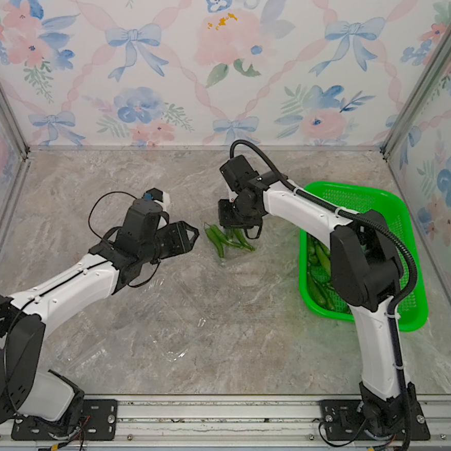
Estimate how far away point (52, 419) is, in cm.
62.1
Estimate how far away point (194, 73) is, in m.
1.06
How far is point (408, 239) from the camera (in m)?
0.92
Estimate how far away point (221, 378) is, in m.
0.81
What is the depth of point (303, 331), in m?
0.87
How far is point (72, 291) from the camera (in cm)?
53.4
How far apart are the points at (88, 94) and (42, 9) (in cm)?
25.5
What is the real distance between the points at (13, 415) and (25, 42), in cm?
85.6
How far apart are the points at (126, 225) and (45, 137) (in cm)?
69.4
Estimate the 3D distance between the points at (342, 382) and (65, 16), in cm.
104.4
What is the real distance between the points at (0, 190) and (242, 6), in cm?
85.8
